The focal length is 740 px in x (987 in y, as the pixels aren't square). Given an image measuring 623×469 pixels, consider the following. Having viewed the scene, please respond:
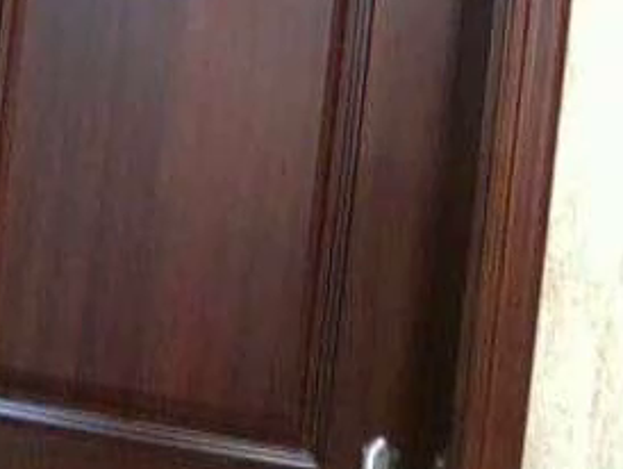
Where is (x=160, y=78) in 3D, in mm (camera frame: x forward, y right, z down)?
(870, -177, -135)

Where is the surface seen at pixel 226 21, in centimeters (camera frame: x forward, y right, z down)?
(88.9, -10.1, -18.4)

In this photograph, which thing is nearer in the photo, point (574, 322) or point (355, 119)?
point (574, 322)

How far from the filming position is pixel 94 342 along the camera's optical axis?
0.827 meters

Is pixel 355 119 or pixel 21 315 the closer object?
pixel 21 315

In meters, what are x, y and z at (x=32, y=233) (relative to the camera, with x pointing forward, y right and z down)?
(0.827, -0.319, -0.002)

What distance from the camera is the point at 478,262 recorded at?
0.805 meters

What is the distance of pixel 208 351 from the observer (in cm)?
84.9

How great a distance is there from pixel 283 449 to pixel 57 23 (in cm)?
45.3

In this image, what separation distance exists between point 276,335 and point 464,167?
0.257 m

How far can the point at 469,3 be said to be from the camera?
91.8 centimetres

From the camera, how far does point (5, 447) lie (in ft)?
2.614

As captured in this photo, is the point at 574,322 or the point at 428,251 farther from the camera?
the point at 428,251

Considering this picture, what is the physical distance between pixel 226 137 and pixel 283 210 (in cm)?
9.2

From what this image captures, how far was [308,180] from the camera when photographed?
34.95 inches

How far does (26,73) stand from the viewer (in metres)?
0.842

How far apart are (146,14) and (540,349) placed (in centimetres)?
52.6

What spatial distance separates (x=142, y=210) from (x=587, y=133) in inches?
19.60

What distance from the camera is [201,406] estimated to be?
841mm

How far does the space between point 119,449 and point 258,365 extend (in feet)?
0.582

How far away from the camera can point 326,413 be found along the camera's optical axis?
2.836 ft
